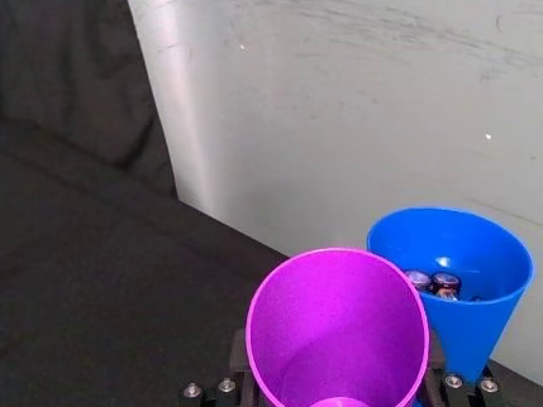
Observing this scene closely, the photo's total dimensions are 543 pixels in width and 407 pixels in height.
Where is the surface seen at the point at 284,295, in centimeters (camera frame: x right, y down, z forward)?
(0.4, 3.0, 16.3)

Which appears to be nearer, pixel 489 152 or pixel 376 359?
pixel 376 359

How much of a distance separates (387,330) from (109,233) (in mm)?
396

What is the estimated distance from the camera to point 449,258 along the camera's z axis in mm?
231

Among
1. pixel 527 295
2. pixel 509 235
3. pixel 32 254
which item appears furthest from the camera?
pixel 527 295

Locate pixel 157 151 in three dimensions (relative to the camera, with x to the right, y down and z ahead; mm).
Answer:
(-199, -93, 884)

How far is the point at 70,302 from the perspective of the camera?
429 mm

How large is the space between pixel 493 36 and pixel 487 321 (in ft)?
1.41

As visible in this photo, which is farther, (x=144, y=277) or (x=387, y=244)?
(x=144, y=277)

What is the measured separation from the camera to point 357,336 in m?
0.17

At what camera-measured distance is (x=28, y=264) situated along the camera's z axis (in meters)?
0.47

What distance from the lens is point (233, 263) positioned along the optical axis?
0.46 meters

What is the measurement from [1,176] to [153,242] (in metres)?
0.25

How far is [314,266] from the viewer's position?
0.533 feet

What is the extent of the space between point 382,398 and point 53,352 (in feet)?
0.96

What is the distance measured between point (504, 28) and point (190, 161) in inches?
26.93

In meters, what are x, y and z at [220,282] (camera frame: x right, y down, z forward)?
(-0.044, 0.069, 0.441)

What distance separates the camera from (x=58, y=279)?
45.2 centimetres

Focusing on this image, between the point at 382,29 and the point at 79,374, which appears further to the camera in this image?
the point at 382,29

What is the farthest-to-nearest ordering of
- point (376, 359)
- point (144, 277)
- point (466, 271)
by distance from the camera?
1. point (144, 277)
2. point (466, 271)
3. point (376, 359)

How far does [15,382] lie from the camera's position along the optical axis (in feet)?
1.20

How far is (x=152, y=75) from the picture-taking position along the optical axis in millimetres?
996

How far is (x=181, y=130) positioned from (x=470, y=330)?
885 mm
